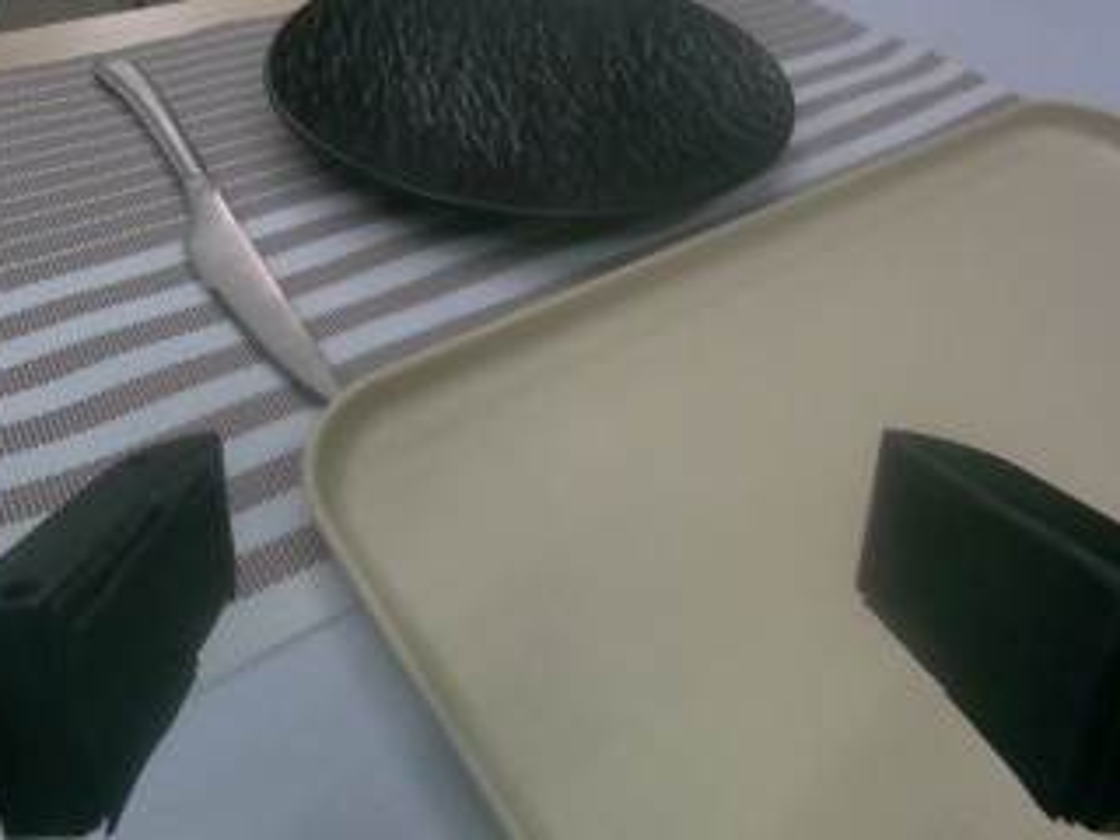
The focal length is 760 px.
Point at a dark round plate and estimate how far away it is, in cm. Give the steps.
Pixel: (516, 106)
Edges: (278, 108), (792, 108)
Span in pixels = 792 - 278 = 514 px
Physical span ≈ 19.5 cm
Depth = focal length * physical span / span in pixels = 760 * 19.5 / 514 = 28.8 cm
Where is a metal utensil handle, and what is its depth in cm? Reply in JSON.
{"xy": [120, 75], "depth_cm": 31.5}
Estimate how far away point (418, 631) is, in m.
0.17
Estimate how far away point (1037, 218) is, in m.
0.29
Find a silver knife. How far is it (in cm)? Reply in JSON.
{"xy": [222, 253], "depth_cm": 24.7}
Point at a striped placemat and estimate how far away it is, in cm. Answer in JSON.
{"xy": [89, 355], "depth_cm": 21.9}
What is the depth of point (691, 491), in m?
0.20
